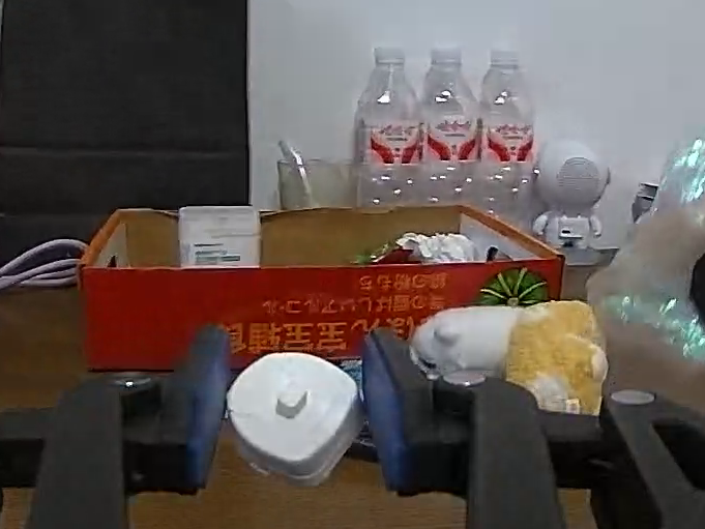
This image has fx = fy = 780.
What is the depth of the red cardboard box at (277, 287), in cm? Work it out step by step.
True size ≈ 31.5 cm
Edges: (82, 290), (560, 284)
Apparent size = √((560 − 82)² + (290 − 284)²) = 478 px
Distance from the camera = focal length × true size ÷ apparent size = 780 × 31.5 ÷ 478 = 51.4 cm
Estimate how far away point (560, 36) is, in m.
0.826
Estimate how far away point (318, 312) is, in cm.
48.5
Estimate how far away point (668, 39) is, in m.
0.829
